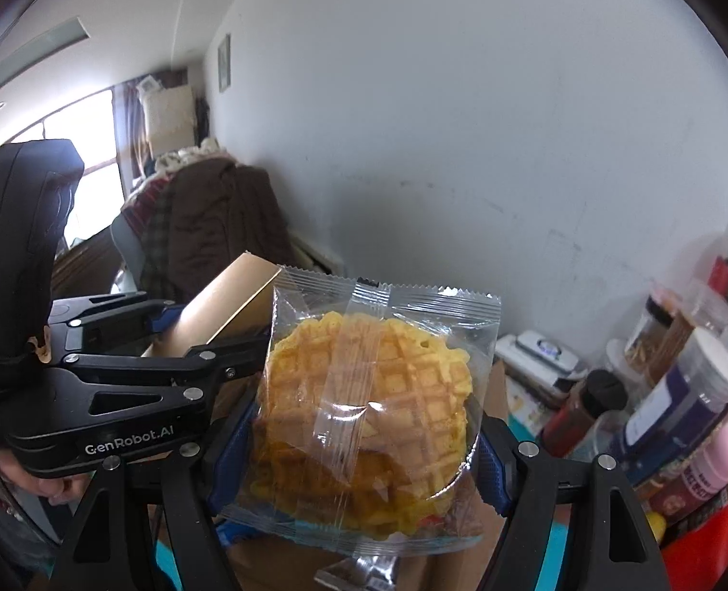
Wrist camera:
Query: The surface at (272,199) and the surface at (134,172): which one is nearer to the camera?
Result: surface at (272,199)
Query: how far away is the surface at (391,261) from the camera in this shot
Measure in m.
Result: 0.651
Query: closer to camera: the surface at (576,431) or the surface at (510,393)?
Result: surface at (576,431)
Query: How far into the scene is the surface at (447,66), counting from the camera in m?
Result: 0.352
